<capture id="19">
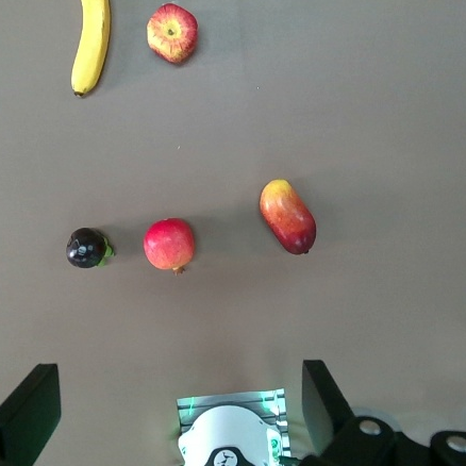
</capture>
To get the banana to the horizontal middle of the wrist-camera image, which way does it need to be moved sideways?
right
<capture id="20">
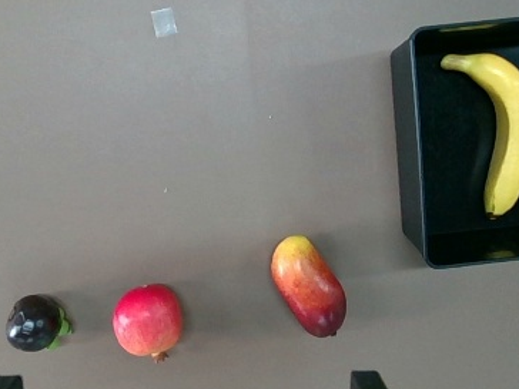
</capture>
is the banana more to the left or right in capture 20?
right
